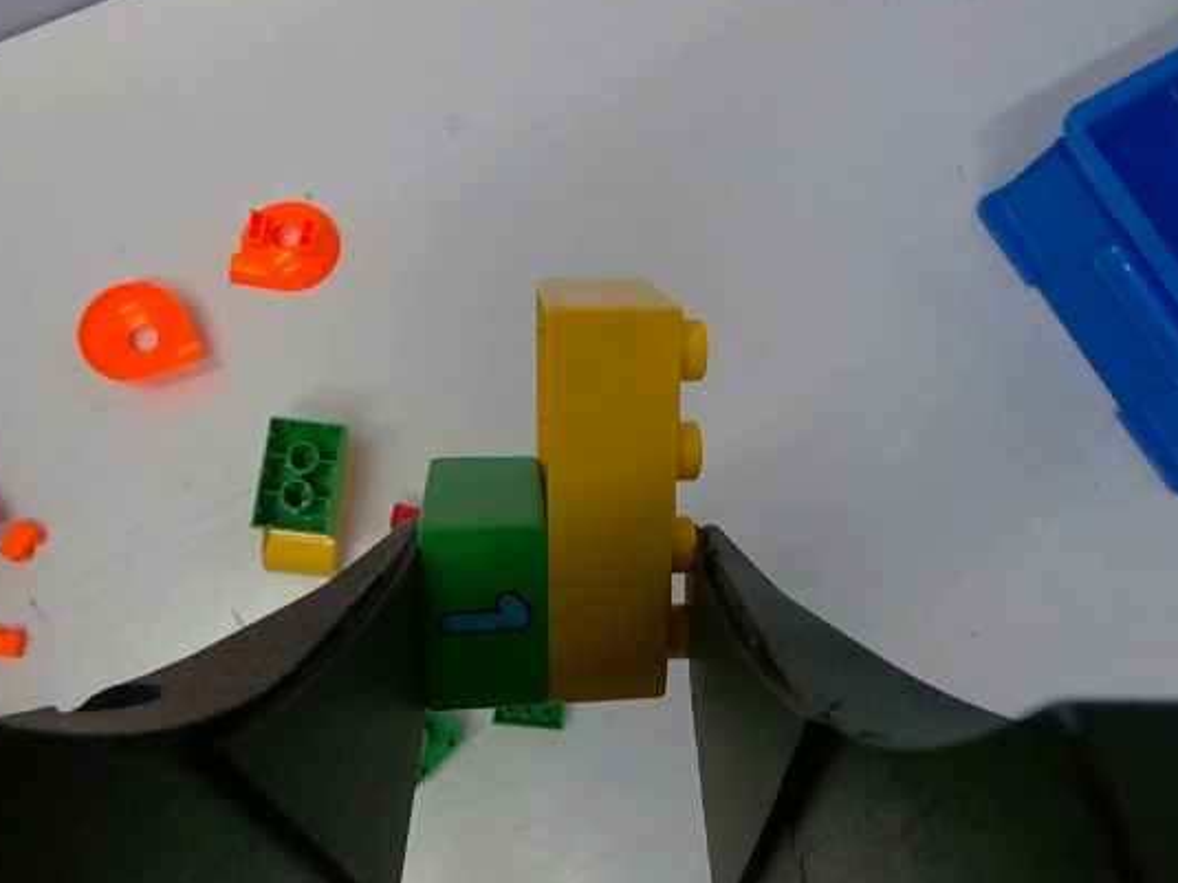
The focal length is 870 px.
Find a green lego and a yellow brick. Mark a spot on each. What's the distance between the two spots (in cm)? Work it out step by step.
Green lego: pixel (481, 533), depth ≈ 12.7 cm
Yellow brick: pixel (289, 551), depth ≈ 37.1 cm
Offset across the image ≈ 12.1 cm
Depth offset = 37.1 − 12.7 = 24.4 cm
Straight-line distance = √(offset across the image² + depth offset²) = √(12.1² + 24.4²) = 27.2 cm
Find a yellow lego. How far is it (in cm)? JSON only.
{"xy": [617, 346], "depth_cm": 12.1}
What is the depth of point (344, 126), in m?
0.439
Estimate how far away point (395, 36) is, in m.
0.453
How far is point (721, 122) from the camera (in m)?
0.464
